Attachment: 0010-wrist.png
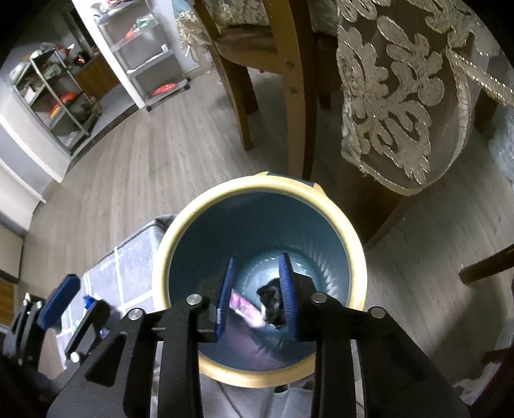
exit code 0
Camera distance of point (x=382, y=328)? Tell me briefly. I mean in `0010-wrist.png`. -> Point (x=382, y=328) sits 5.6 centimetres from the camera.
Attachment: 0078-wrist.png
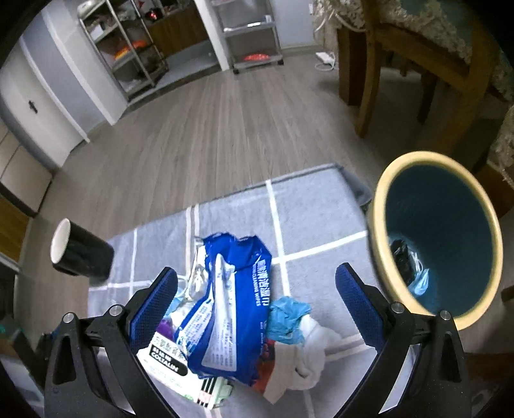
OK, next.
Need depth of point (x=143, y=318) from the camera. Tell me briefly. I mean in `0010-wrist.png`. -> The depth of point (x=143, y=318) is 6.2 centimetres.
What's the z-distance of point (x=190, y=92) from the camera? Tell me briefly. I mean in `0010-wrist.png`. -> The picture puts point (x=190, y=92) at a depth of 104.6 centimetres.
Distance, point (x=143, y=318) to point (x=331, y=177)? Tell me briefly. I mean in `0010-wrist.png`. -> The 3D distance between point (x=143, y=318) and point (x=331, y=177) comes to 57.1 centimetres.
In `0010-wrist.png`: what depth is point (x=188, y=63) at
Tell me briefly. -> The camera sees point (x=188, y=63) at a depth of 107.6 centimetres.
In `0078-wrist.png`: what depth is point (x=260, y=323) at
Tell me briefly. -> The camera sees point (x=260, y=323) at a depth of 15.2 centimetres.
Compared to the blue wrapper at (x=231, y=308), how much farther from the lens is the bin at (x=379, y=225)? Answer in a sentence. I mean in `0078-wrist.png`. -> Subtracting the depth of the blue wrapper at (x=231, y=308) from that of the bin at (x=379, y=225) gives 3.2 centimetres.
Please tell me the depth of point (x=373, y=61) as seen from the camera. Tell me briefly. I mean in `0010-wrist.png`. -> The camera is separated from point (x=373, y=61) by 8.3 centimetres.
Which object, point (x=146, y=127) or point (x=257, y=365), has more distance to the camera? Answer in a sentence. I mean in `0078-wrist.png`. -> Of the pair point (x=146, y=127) and point (x=257, y=365), the one farther out is point (x=146, y=127).
